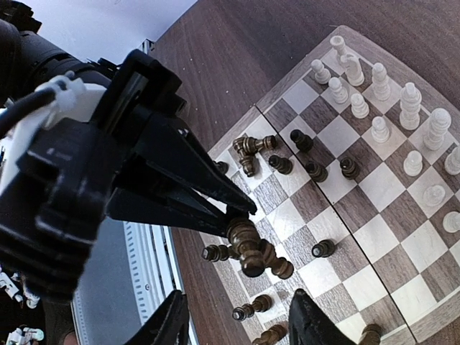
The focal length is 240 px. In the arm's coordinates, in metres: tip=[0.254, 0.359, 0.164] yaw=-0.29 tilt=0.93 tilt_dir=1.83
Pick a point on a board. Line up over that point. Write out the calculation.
Board: at (390, 276)
Where the gripper would land: (321, 272)
Error right in the image ≈ 0.060 m
Error up in the image ≈ -0.008 m
Image right, in the arm's axes = (cos(yaw), sin(yaw)) = (cos(-0.29), sin(-0.29)) = (0.958, -0.286)
Image up, in the arm's axes = (-sin(yaw), cos(yaw)) = (0.286, 0.958)
Move = error right * image right + error up * image up = 0.060 * (0.958, -0.286) + (-0.008) * (0.286, 0.958) = (0.055, -0.025) m
Goal = tip + move = (0.254, 0.359) + (0.055, -0.025) = (0.309, 0.334) m
Length of the move = sqrt(0.055^2 + (-0.025)^2) = 0.060 m
Lined up to begin with (within 0.02 m)? 0.060 >= 0.02, so no
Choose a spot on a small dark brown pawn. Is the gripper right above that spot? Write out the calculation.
Small dark brown pawn: at (317, 172)
Where the gripper would land: (321, 272)
Error right in the image ≈ 0.011 m
Error up in the image ≈ 0.082 m
Image right, in the arm's axes = (cos(yaw), sin(yaw)) = (cos(-0.29), sin(-0.29)) = (0.958, -0.286)
Image up, in the arm's axes = (-sin(yaw), cos(yaw)) = (0.286, 0.958)
Move = error right * image right + error up * image up = 0.011 * (0.958, -0.286) + 0.082 * (0.286, 0.958) = (0.034, 0.075) m
Goal = tip + move = (0.254, 0.359) + (0.034, 0.075) = (0.288, 0.434) m
Length of the move = sqrt(0.034^2 + 0.075^2) = 0.082 m
Lined up (within 0.02 m)? 0.082 >= 0.02, so no
